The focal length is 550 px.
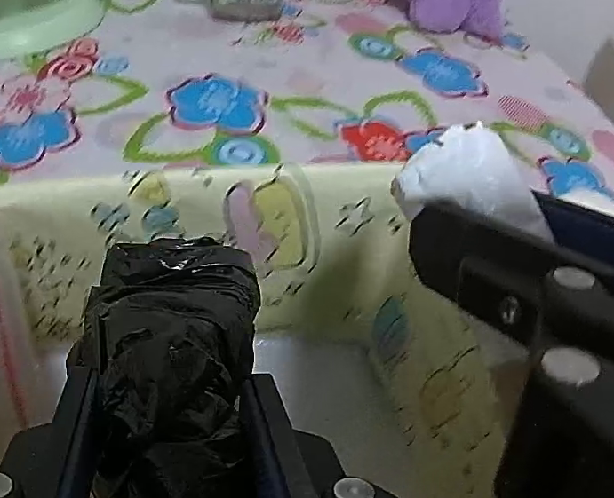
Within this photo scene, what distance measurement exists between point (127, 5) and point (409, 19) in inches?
12.08

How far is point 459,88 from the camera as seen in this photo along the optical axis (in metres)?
0.46

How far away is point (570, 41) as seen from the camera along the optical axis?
783 millimetres

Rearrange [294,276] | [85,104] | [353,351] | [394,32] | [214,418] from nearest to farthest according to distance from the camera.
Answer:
1. [214,418]
2. [294,276]
3. [353,351]
4. [85,104]
5. [394,32]

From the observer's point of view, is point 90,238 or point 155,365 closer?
point 155,365

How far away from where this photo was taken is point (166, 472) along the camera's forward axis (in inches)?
3.57

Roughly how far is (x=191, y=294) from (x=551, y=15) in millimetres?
833

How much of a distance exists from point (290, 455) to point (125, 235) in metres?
0.11

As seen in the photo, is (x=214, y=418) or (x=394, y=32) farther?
(x=394, y=32)

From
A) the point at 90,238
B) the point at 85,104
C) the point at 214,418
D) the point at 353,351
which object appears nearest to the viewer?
the point at 214,418

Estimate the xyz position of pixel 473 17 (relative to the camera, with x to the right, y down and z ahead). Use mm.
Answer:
(195, -246, 545)

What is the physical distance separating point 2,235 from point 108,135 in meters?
0.20

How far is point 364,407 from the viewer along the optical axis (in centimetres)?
22.5

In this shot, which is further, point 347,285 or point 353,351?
point 353,351

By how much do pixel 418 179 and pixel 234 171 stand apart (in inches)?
3.00

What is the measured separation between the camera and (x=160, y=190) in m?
0.17

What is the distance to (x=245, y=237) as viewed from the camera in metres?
0.19

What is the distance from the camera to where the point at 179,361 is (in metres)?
0.11

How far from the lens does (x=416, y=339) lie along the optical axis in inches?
8.01

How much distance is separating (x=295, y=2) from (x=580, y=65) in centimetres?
55.8

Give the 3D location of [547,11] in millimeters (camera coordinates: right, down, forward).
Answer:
(395, -353, 735)

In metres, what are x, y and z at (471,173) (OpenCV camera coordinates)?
(0.038, -0.016, 0.119)

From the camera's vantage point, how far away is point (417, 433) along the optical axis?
0.20 metres
